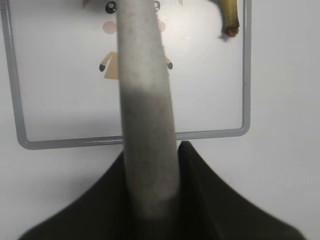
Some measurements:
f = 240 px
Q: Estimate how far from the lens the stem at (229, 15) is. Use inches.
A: I'd estimate 8.8 inches.
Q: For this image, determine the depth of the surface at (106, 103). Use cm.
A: Somewhere near 23.5 centimetres.
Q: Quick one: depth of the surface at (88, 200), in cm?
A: The camera is 7.3 centimetres from the surface at (88, 200).
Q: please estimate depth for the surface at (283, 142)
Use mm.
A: Roughly 260 millimetres from the viewpoint.
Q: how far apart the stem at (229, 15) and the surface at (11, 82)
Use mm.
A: 208 millimetres
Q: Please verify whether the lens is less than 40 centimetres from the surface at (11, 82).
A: Yes.
